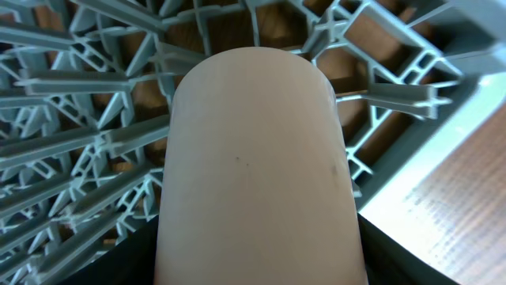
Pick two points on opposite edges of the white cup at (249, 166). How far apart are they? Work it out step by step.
Actual size ≈ 6.1 cm
Endpoints: (165, 166), (348, 166)
Size in pixels = 348 − 165 = 183 px
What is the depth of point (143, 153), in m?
0.218
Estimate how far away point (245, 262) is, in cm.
6.1
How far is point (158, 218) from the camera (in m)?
0.086
